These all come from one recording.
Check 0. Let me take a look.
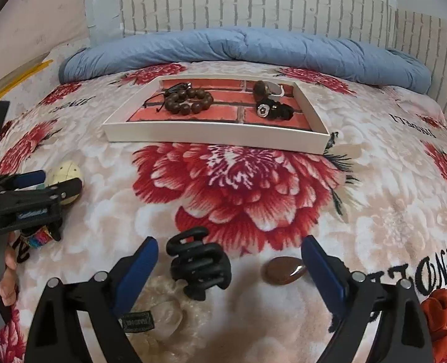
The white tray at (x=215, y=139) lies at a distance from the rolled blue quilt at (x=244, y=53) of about 0.583 m.
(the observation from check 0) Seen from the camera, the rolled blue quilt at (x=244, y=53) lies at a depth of 0.620 m.
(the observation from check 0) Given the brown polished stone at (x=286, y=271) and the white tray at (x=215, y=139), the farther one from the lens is the white tray.
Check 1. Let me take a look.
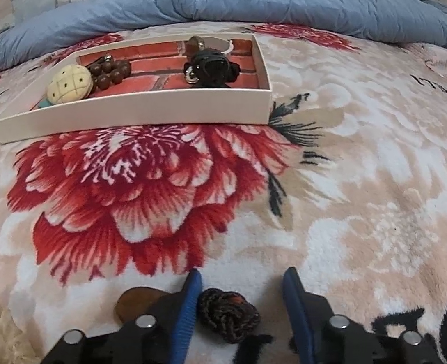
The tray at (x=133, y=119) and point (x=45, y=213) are 0.113 m apart.
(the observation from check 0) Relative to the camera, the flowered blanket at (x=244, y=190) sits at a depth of 0.201 m.
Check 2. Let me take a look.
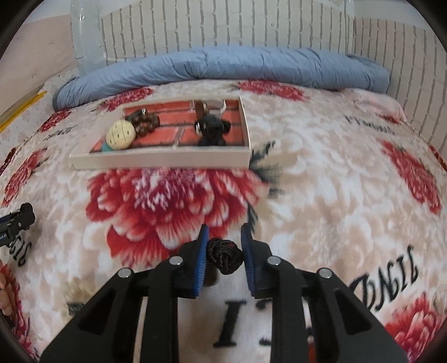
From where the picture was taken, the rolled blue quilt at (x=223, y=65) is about 0.600 m away.
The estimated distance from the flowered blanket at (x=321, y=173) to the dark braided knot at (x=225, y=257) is 0.202 m.
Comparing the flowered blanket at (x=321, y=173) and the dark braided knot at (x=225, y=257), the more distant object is the flowered blanket.
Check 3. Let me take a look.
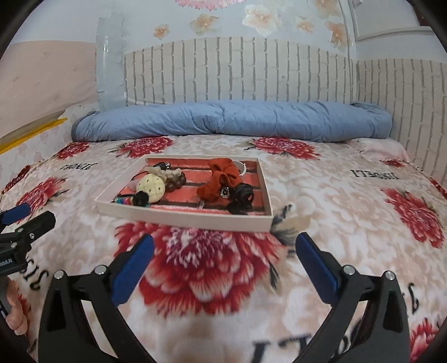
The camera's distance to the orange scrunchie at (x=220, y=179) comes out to 0.297 m.
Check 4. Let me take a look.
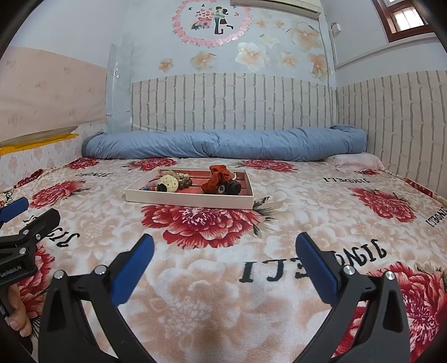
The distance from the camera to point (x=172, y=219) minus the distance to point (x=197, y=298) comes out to 0.179 m.
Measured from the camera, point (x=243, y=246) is 0.273 m away.
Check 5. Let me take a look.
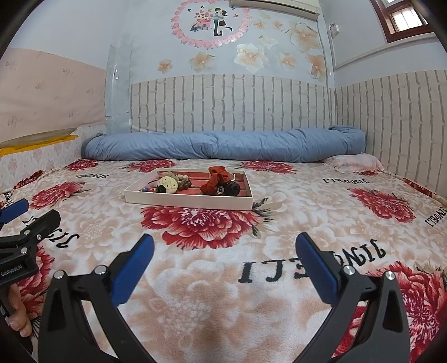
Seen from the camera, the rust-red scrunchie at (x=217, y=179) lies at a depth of 0.443 m.
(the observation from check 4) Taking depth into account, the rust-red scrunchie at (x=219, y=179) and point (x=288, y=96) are 1.183 m apart.
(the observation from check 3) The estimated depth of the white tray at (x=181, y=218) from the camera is 0.260 m.
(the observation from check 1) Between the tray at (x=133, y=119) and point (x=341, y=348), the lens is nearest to point (x=341, y=348).
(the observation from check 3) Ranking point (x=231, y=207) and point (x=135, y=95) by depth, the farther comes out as point (x=135, y=95).
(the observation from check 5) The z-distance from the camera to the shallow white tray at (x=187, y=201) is 0.396 m.
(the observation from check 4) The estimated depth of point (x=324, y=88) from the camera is 1.166 m.
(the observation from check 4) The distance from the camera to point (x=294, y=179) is 0.601 m.
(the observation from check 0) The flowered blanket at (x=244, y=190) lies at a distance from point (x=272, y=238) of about 0.061 m.
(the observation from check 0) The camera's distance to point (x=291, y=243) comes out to 0.157 m.
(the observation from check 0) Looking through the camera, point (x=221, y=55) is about 0.639 m away.
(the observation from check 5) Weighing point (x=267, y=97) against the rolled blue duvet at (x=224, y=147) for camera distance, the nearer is the rolled blue duvet at (x=224, y=147).
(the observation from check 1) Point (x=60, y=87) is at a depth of 0.233 m.
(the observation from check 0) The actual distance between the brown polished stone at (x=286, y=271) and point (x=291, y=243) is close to 0.029 m.
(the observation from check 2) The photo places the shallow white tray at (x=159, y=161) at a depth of 0.234 m.
